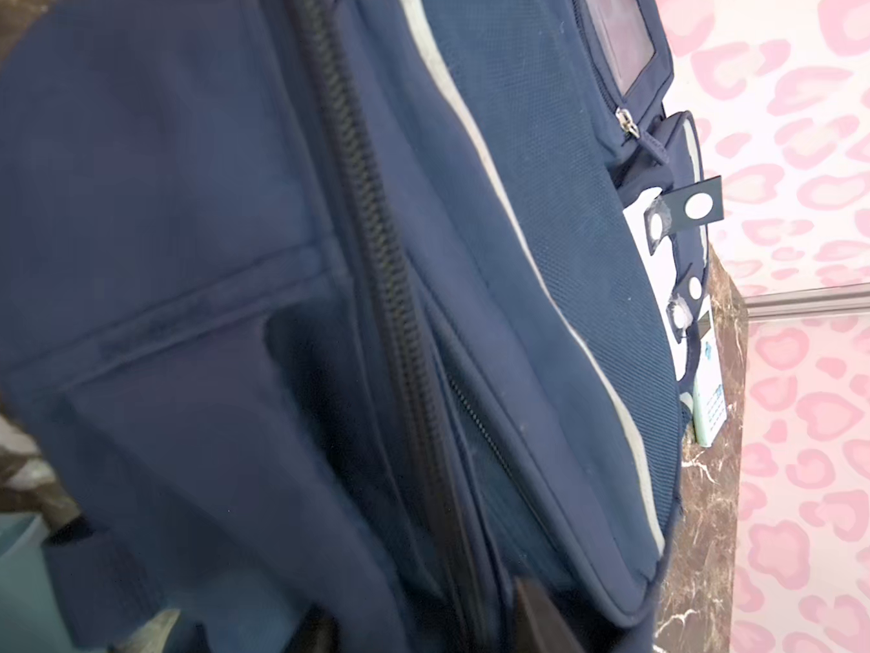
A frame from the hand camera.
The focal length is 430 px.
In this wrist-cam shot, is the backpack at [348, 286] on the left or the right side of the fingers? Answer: left
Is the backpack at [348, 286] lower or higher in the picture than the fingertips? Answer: higher
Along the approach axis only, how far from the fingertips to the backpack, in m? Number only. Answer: 0.008
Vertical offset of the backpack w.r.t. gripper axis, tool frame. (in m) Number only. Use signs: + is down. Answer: -0.065
